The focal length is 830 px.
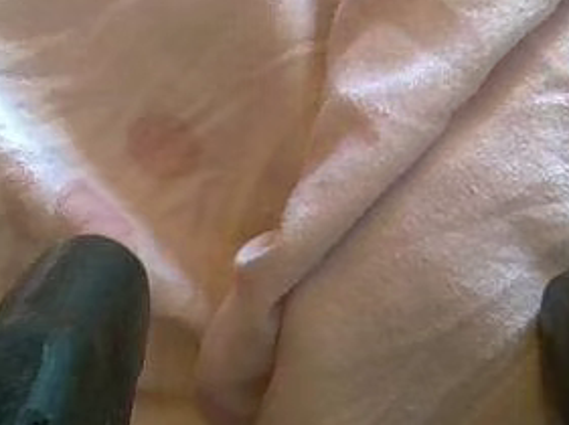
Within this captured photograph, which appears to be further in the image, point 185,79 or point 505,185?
point 185,79

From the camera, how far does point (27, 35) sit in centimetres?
15.2

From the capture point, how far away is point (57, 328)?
0.248 ft

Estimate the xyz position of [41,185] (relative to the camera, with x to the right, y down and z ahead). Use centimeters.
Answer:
(-4.3, -0.5, 14.4)

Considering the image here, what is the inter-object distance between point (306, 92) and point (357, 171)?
29 mm

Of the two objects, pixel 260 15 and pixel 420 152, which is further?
pixel 260 15

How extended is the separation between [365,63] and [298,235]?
0.090 feet

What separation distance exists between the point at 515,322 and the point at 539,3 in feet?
0.141

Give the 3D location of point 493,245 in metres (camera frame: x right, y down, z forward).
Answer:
(0.026, 0.004, 0.100)

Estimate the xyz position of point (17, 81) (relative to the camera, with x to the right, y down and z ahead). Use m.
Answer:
(-0.049, -0.024, 0.150)

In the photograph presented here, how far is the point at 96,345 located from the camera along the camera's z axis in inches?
3.12

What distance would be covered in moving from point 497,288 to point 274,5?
6.7 cm

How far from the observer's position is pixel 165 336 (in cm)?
13.1

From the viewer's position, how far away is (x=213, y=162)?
5.48 inches

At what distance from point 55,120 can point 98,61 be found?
0.043 feet

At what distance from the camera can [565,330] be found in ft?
0.315

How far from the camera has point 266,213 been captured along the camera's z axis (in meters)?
0.129

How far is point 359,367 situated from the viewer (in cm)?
10.3

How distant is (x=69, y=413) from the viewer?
0.066m

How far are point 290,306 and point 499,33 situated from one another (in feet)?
0.149
